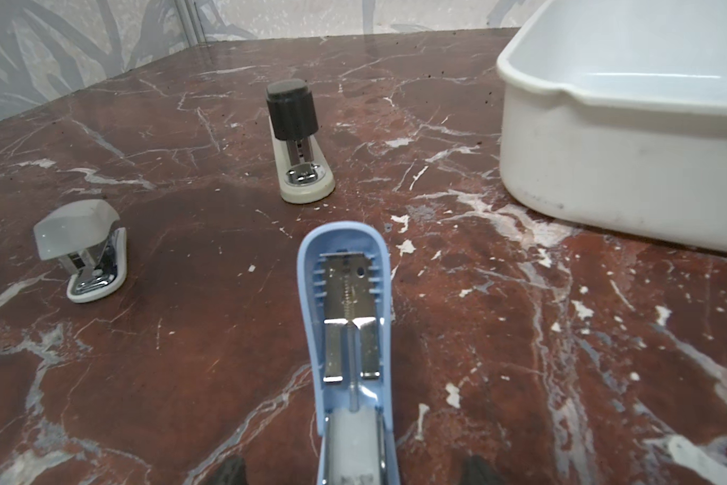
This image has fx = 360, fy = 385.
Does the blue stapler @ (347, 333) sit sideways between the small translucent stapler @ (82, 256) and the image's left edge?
no
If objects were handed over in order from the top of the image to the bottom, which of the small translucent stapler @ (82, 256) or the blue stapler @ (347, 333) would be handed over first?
the small translucent stapler
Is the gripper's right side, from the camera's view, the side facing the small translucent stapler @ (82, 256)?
no
